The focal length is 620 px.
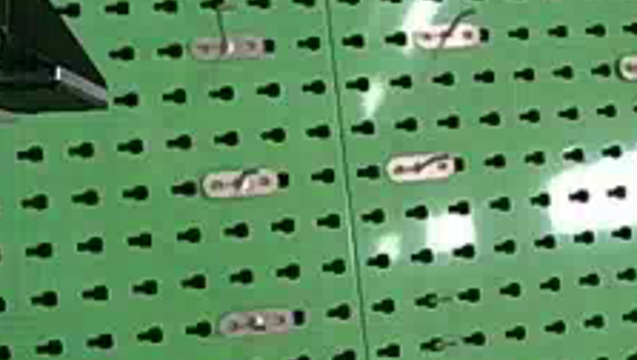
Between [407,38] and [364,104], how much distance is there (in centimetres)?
10.4

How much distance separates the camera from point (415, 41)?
2.596 feet

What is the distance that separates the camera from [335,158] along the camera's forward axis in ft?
2.494

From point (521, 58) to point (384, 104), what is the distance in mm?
194

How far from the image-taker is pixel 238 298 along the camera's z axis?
726 millimetres

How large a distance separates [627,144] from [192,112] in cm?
56.0

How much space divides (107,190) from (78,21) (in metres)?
0.200

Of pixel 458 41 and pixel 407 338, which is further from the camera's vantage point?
pixel 458 41

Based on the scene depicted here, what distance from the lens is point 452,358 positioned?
0.737m

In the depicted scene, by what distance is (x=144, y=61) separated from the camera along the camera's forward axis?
75.8 cm

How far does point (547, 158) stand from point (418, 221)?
192 millimetres

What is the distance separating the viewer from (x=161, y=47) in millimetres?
762

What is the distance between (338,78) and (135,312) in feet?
1.208

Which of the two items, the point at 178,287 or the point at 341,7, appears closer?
the point at 178,287

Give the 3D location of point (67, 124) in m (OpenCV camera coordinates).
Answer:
(-0.286, -0.062, 0.739)

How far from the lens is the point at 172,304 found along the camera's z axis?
0.718m

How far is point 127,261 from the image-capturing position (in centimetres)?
72.2

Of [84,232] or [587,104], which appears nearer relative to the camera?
[84,232]

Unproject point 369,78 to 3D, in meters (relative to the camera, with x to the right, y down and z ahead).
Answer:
(0.065, -0.124, 0.778)

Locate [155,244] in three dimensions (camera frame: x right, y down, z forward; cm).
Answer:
(-18.7, 7.6, 72.7)

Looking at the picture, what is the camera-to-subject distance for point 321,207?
0.750 m
